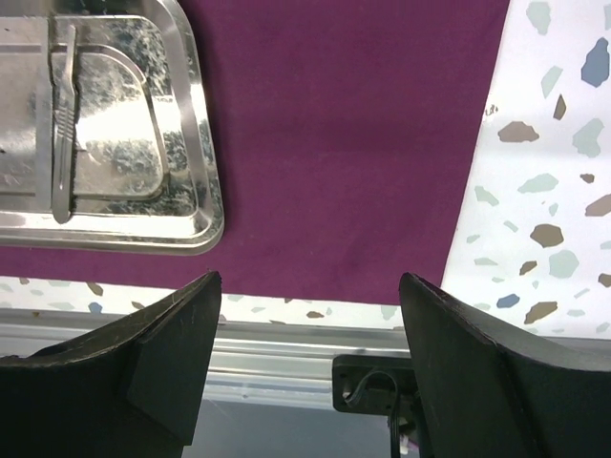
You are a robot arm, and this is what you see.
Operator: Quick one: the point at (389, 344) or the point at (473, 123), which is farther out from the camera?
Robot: The point at (389, 344)
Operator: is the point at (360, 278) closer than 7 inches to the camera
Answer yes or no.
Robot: No
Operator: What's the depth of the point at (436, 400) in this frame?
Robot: 4.1 inches
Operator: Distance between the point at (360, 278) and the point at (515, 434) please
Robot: 7.8 inches
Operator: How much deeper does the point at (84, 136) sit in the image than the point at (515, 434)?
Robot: 6.3 inches
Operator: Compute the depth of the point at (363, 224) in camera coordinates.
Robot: 9.4 inches
